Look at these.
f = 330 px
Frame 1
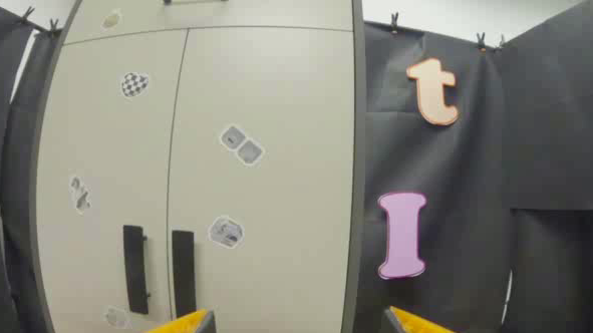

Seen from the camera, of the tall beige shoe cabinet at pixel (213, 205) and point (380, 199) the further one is point (380, 199).
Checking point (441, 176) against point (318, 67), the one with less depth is point (318, 67).
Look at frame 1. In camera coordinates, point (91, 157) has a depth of 429 mm.
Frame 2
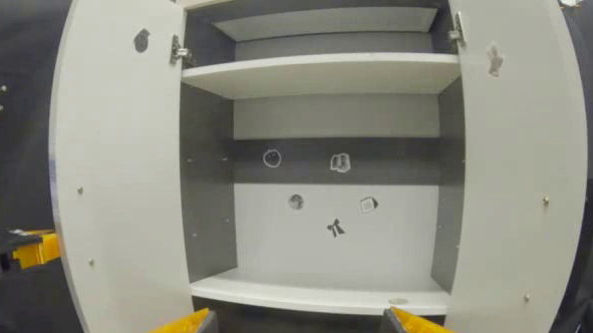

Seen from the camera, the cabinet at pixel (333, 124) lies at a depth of 754 mm.
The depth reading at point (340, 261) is 749 mm.
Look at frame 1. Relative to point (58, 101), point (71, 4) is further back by 859 mm.
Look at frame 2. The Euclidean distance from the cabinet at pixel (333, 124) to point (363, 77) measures 204 mm.
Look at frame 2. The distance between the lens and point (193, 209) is 619 mm.
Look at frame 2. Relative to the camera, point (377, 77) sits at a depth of 560 mm.
